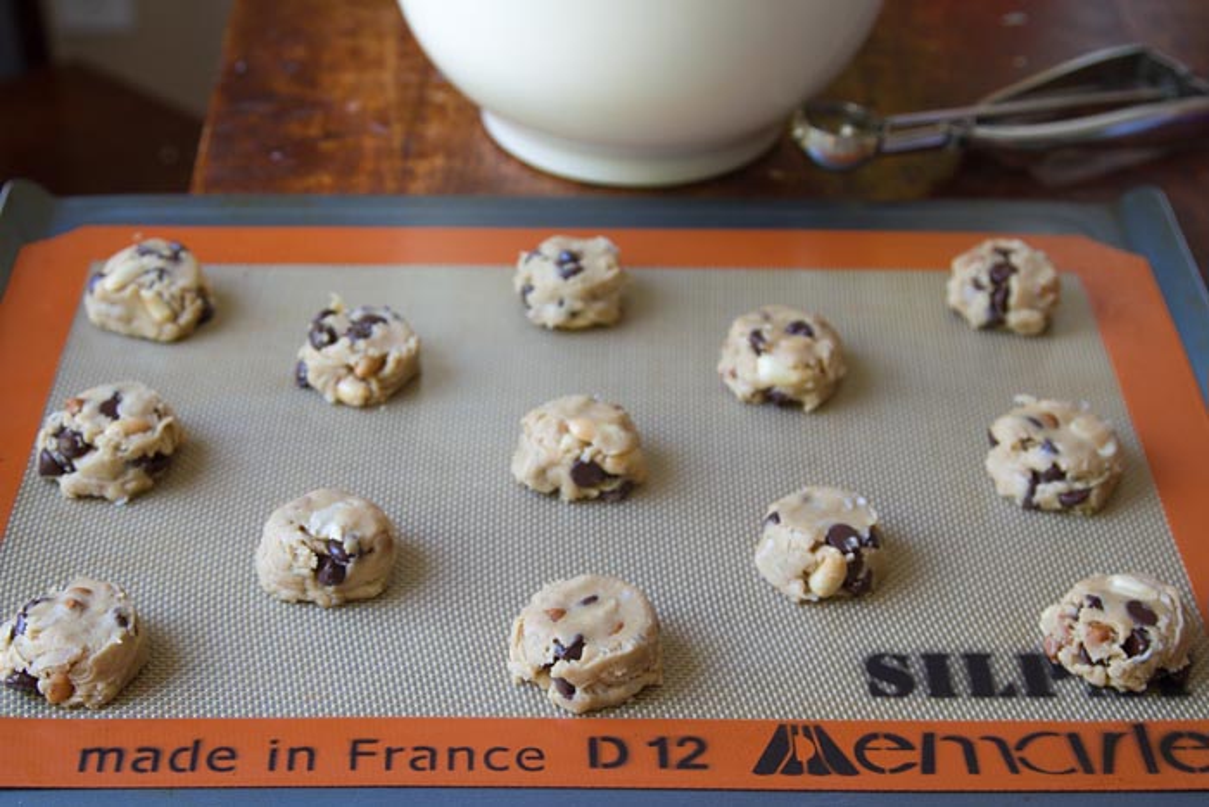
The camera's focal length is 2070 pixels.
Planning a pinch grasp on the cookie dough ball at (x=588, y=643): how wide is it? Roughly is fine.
The cookie dough ball at (x=588, y=643): about 5 cm.

